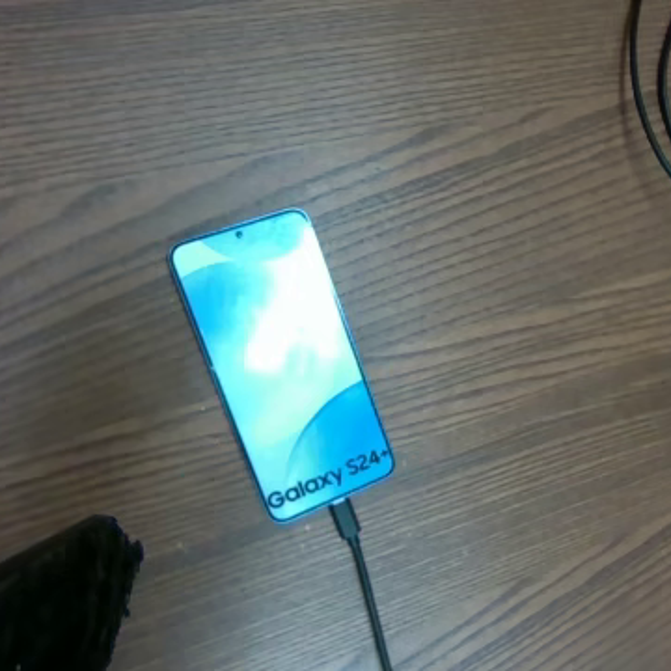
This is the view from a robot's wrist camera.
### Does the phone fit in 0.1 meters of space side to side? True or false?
True

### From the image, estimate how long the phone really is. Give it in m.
0.156 meters

